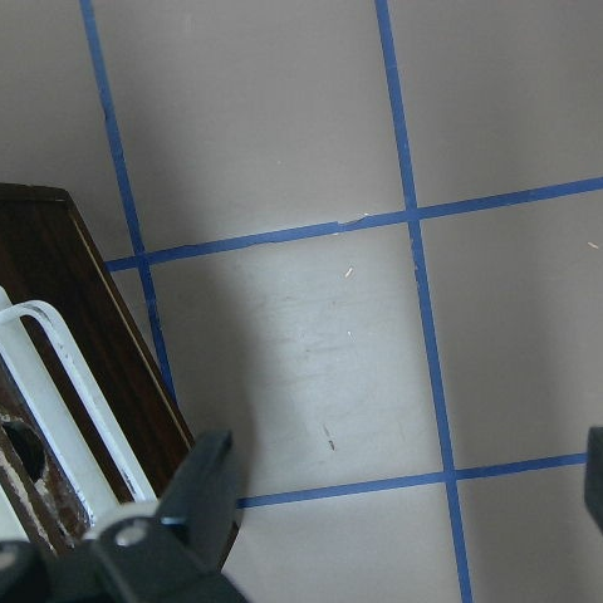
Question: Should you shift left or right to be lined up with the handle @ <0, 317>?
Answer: left

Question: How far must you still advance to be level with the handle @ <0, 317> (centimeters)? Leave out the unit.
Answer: 19

